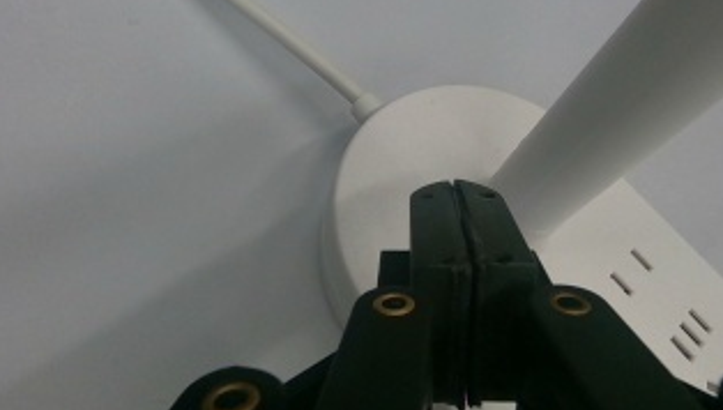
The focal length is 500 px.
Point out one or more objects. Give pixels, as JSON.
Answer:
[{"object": "white round cable", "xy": [249, 12]}]

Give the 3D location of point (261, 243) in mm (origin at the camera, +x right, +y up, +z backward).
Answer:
(-30, -12, -157)

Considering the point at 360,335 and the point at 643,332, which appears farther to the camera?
the point at 643,332

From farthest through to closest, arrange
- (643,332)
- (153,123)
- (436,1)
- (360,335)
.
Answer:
(436,1) → (153,123) → (643,332) → (360,335)

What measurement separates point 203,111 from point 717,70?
0.149 metres

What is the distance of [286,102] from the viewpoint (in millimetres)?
183

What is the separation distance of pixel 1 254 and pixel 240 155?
6.9 cm

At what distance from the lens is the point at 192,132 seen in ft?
0.555

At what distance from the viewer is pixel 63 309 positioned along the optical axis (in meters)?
0.138

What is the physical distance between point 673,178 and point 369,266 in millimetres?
160

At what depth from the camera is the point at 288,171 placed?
0.559 feet

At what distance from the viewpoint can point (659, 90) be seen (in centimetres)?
8.1

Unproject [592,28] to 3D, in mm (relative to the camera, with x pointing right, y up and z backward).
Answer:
(119, 91, -244)

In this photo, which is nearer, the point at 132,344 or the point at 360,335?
the point at 360,335

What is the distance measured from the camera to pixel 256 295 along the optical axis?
15.0cm

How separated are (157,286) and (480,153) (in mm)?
101

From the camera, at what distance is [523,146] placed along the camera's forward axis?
105mm

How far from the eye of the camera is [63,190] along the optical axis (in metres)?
0.153
